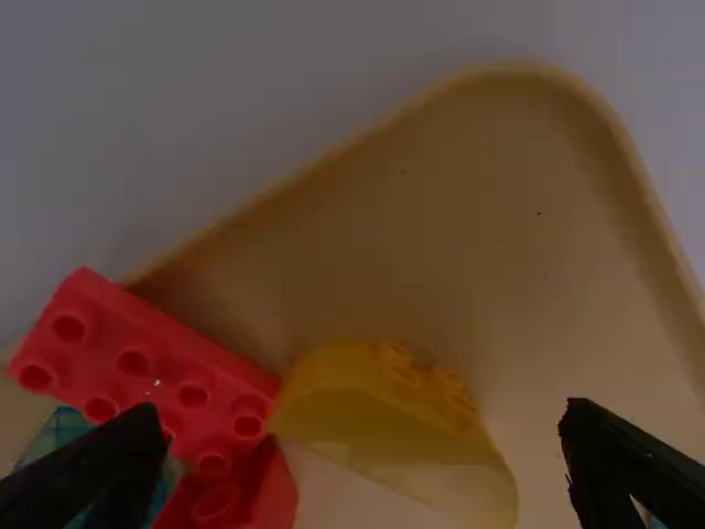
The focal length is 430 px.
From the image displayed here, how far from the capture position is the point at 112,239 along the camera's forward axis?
0.126 metres

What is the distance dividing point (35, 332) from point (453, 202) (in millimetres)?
112

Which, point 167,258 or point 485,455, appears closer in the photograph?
point 485,455

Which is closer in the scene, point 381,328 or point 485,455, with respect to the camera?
point 485,455

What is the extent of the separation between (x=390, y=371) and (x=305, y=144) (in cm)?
6.5

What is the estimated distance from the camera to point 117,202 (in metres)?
0.124

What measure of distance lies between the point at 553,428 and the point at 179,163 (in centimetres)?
13.6

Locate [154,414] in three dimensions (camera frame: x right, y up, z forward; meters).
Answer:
(-0.044, -0.031, 0.091)

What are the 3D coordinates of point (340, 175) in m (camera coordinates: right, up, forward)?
(-0.006, 0.026, 0.120)

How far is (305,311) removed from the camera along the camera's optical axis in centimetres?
12.6

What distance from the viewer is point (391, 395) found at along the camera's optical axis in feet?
0.328

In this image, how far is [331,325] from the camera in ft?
0.416

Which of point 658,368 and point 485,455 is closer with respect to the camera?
point 485,455

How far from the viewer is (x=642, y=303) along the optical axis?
4.86 inches

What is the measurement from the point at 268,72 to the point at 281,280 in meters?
0.058

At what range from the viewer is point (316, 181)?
0.120 metres

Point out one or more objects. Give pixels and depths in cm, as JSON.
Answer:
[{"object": "red brick", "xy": [143, 359], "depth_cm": 10.8}, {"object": "yellow block", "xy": [386, 413], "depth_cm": 9.9}, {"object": "tray", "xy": [464, 220], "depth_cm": 12.1}]

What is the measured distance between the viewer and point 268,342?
128 millimetres
